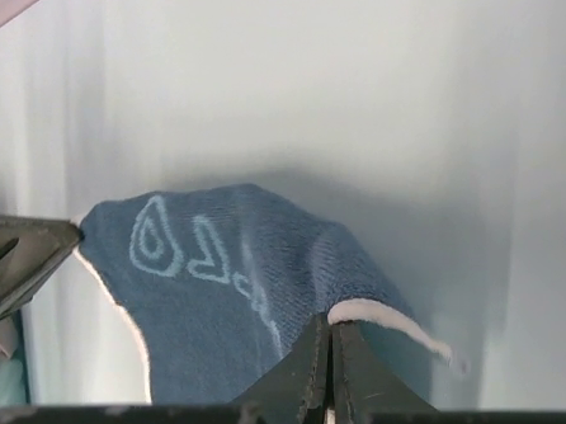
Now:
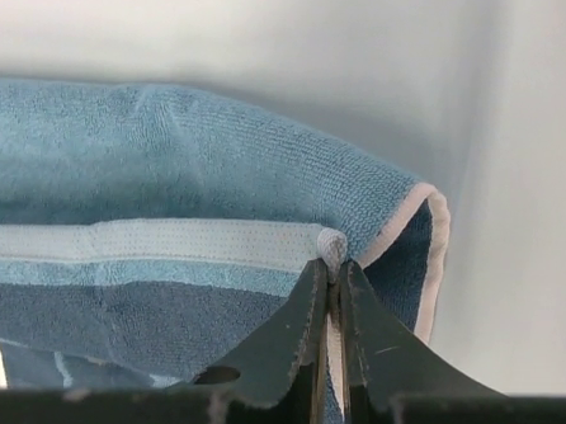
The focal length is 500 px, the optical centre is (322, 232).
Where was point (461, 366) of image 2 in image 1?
out of view
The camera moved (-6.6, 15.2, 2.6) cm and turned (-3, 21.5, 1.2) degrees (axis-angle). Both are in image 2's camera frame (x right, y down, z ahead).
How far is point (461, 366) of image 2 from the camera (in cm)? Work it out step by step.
In image 1: out of view, so can't triangulate
Depth ~ 21.2 cm
